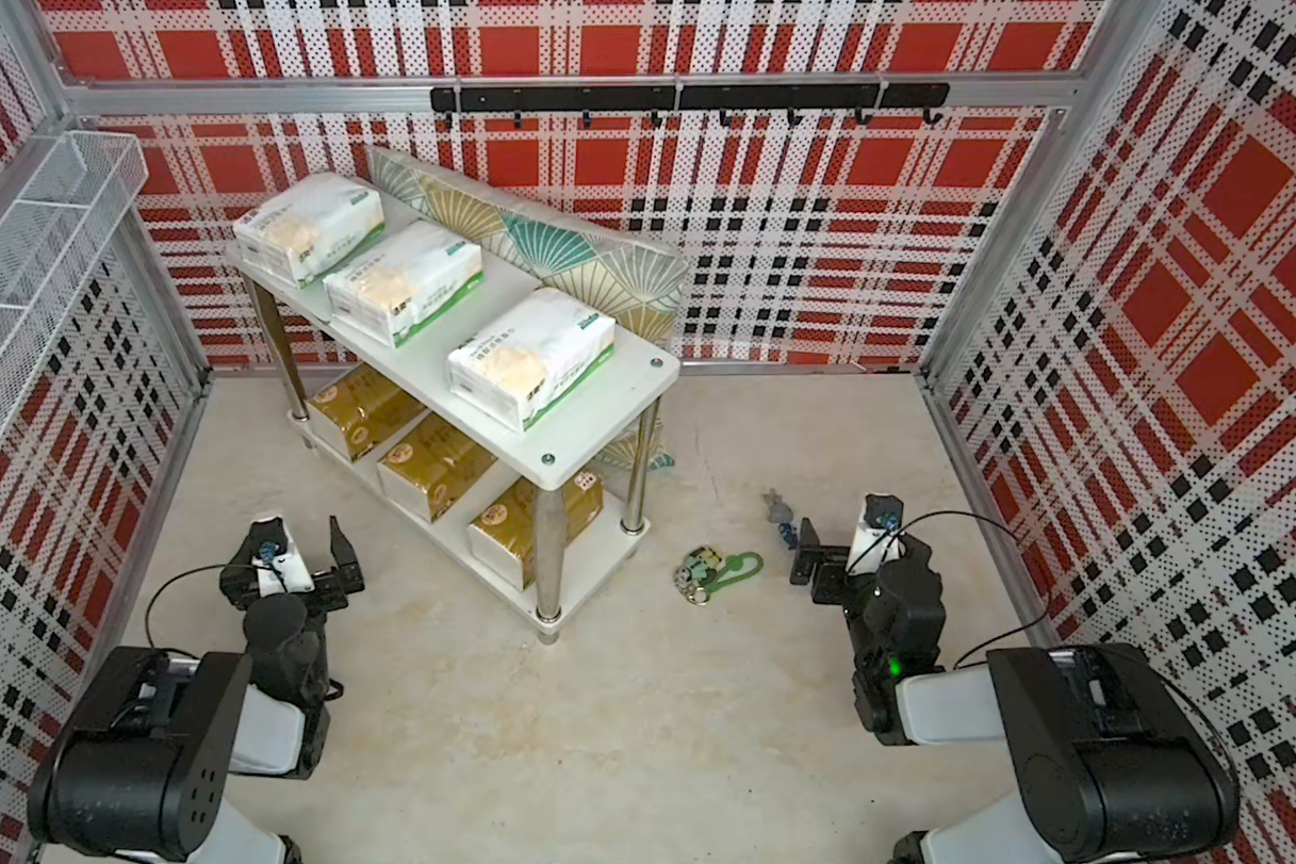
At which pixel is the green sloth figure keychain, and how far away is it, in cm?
(703, 571), 98.9 cm
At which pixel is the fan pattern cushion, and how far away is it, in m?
(644, 279), 0.808 m
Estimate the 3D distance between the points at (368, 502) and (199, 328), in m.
0.45
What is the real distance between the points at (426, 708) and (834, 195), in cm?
84.8
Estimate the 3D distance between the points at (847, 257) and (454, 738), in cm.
85.4
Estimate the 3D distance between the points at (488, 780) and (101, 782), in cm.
47.1
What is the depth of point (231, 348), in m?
1.27
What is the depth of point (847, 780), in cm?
84.1
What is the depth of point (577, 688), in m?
0.91
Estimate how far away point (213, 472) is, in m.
1.12
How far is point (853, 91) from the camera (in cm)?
90.9
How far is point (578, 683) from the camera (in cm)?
91.4
